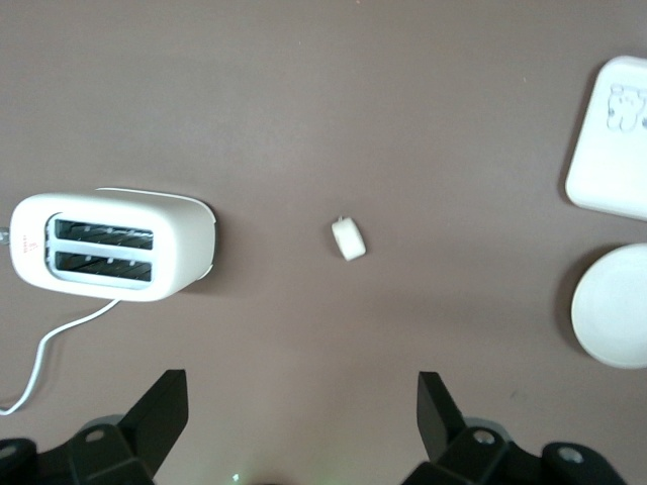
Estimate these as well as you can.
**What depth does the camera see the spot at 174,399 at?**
about 140 millimeters

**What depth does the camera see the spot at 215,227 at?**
about 642 millimeters

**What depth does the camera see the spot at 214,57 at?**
about 602 millimeters

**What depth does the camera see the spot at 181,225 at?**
about 522 millimeters

